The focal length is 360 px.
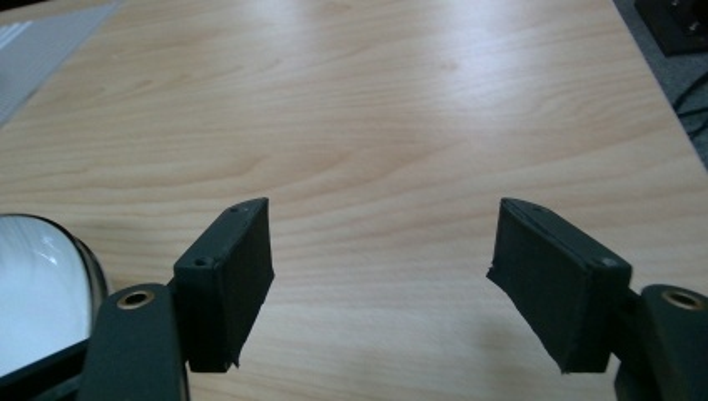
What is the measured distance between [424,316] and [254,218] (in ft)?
0.262

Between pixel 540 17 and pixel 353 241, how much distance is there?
7.19 inches

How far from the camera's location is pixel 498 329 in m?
0.127

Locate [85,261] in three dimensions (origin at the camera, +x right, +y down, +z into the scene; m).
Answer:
(-0.102, 0.023, 0.138)

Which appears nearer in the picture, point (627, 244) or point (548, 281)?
point (548, 281)

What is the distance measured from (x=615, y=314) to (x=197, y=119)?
251 mm

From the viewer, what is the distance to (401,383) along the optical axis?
0.124 meters

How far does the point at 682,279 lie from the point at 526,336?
55mm

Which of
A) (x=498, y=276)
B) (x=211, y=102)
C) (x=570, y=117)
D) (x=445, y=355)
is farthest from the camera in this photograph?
(x=211, y=102)

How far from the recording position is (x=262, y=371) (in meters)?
0.138

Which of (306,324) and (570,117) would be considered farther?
(570,117)

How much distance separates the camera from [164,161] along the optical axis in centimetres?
23.0

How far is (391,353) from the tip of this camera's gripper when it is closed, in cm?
5.2

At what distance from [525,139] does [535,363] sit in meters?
0.100

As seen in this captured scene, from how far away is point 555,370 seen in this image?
0.116 meters

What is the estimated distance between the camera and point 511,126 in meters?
0.177

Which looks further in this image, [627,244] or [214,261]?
[627,244]

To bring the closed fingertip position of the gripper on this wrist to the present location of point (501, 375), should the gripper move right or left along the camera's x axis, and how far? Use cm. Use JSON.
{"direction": "right", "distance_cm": 4.0}

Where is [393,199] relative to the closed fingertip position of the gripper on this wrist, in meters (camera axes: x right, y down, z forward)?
(0.010, -0.007, 0.057)

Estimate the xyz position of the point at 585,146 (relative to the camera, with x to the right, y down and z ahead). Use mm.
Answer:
(103, -24, 160)

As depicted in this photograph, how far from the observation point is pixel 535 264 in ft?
0.264

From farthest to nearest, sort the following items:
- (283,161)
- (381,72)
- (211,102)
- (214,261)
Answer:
(211,102) → (381,72) → (283,161) → (214,261)

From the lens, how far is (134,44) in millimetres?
353

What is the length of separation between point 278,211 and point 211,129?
9.3 cm

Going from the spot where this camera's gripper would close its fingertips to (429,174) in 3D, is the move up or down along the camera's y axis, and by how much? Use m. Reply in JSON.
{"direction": "up", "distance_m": 0.019}

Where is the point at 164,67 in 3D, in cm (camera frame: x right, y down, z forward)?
(-16.0, -11.3, 30.7)

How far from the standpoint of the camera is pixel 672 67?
3.422 ft
